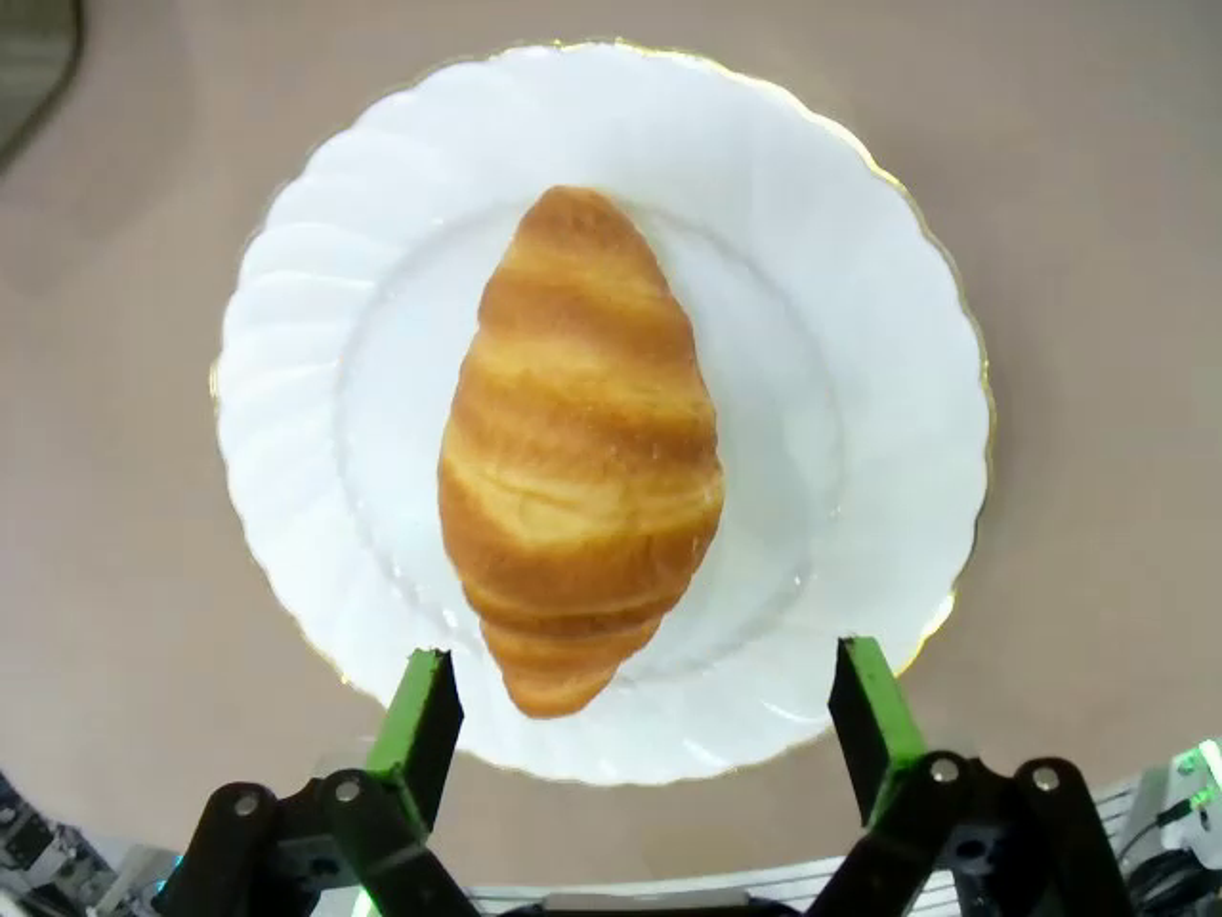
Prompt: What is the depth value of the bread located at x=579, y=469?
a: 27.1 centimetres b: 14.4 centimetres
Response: b

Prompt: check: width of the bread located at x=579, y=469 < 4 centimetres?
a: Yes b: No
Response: b

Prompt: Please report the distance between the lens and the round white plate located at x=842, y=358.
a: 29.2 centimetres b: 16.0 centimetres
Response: b

